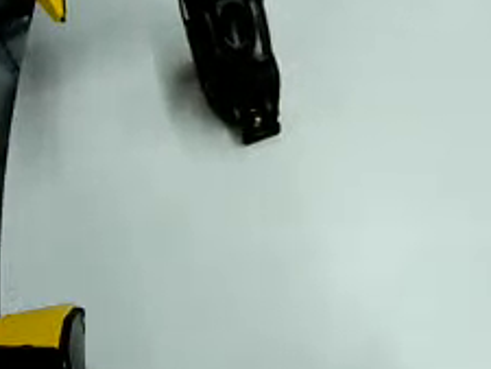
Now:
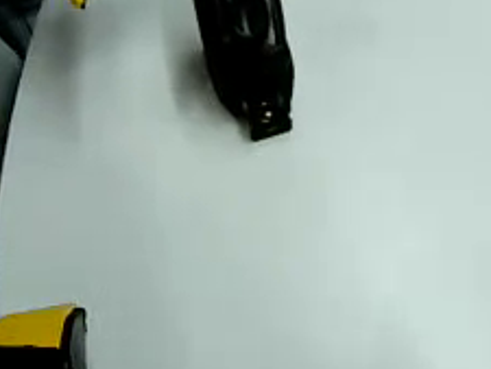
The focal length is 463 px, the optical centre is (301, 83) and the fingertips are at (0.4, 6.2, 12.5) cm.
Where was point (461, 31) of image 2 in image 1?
[434, 37]
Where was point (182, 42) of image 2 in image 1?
[170, 56]
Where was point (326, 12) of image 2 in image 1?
[307, 23]
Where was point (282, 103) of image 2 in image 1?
[270, 109]
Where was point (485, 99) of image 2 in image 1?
[460, 99]
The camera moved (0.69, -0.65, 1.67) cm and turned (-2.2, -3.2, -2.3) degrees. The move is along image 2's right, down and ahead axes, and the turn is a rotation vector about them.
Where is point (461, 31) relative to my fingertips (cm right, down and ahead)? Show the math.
Same point in image 1: (434, 37)
Lens distortion: small
Corrected for the turn = (434, 37) rotated by (2.2, 3.2, 2.3) degrees = (465, 24)
Parallax in y = 24 - 31 = -7 px, too small to triangulate
Depth ≈ 31.7 cm
Right of the camera ≈ 11.5 cm
Down from the camera ≈ -3.7 cm
From the fingertips = (right, down, depth) - fingertips = (11.5, -3.7, 31.7) - (0.4, 6.2, 12.5) = (11.1, -9.9, 19.2) cm
Between the fingers? no
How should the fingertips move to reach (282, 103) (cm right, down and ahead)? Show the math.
Same point in image 1: (270, 109)
Lens distortion: small
Corrected for the turn = (270, 109) rotated by (2.2, 3.2, 2.3) degrees = (295, 90)
Parallax in x = 295 - 282 = 13 px
Pixels from centre = 295 - 301 = -6 px
Depth = (focal length · move right - pixels from centre · move ahead) / parallax = (463 · 0.69 - (-6) · 1.67) / 13 = (319.47 - (-10.02)) / 13 = 329.49 / 13 = 25.3 cm
Right of the camera = (x - centre x) · depth / focal length = (282 - 301) · 25.3 / 463 = -1.0 cm
Down from the camera = (y - centre y) · depth / focal length = (103 - 83) · 25.3 / 463 = 1.1 cm
From the fingertips = (right, down, depth) - fingertips = (-1.0, 1.1, 25.3) - (0.4, 6.2, 12.5) = (-1.4, -5.1, 12.8) cm
Between the fingers? no
